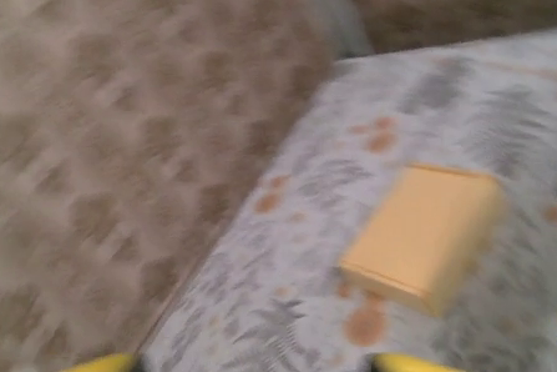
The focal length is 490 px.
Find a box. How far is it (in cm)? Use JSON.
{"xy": [418, 247], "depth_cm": 47.4}
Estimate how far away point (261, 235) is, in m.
0.673
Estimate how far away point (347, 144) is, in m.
0.710
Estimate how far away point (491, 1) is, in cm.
73.2
